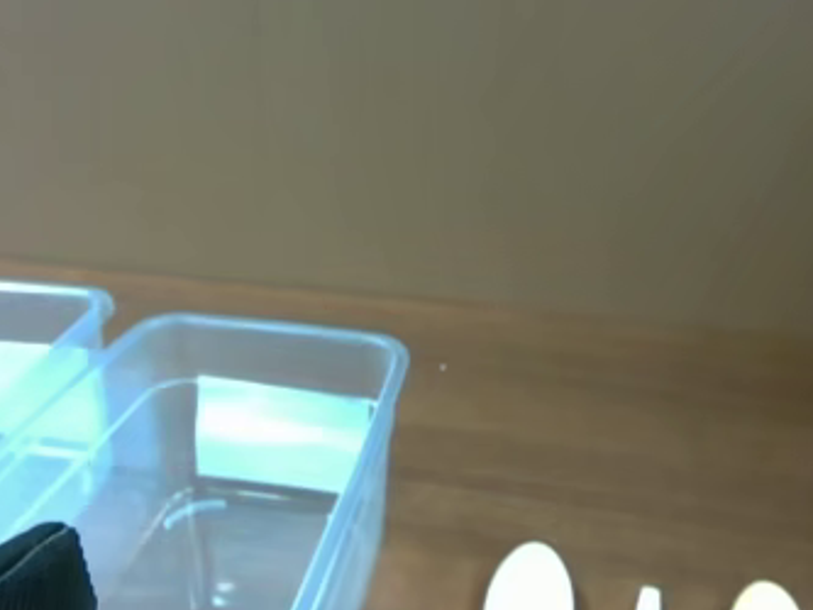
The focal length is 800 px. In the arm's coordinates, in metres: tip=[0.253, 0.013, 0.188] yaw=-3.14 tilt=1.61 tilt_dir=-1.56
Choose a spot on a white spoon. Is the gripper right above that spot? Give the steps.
White spoon: pixel (531, 601)
Where the gripper would land: below the picture
Offset right in the picture: about 0.037 m
Offset up in the picture: about 0.191 m
Picture right, in the arm's axes = (cos(yaw), sin(yaw)) = (cos(-3.14), sin(-3.14)) = (-1.000, -0.002)
Picture up, in the arm's axes = (-sin(yaw), cos(yaw)) = (0.002, -1.000)
Move = offset right * picture right + offset up * picture up = 0.037 * (-1.000, -0.002) + 0.191 * (0.002, -1.000) = (-0.037, -0.191) m
Goal = tip + move = (0.253, 0.013) + (-0.037, -0.191) = (0.216, -0.178) m
Length of the move = sqrt((-0.037)^2 + (-0.191)^2) = 0.195 m
Lined up (within 0.02 m)? 0.195 >= 0.02, so no
